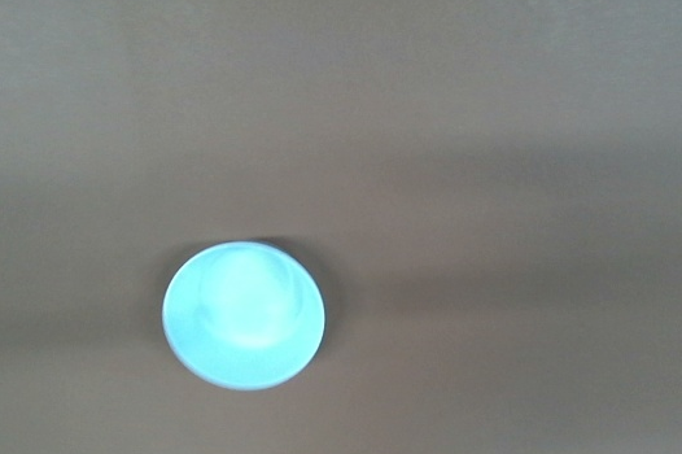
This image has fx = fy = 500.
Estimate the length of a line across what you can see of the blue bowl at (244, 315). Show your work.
Actual size ≈ 12.2 cm
Edge pixels: (162, 315), (324, 315)
Size in the image = 324 - 162 = 162 px
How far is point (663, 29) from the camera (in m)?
0.35
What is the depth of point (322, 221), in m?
0.40
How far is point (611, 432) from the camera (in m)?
0.49
